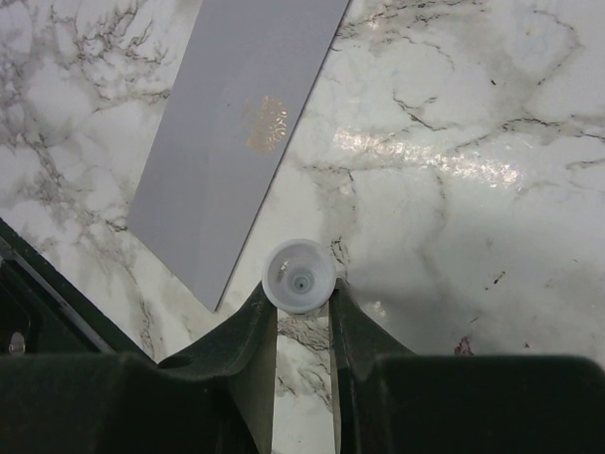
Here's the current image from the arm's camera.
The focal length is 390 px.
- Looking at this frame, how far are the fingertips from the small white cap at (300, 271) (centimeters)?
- Around 3.8 centimeters
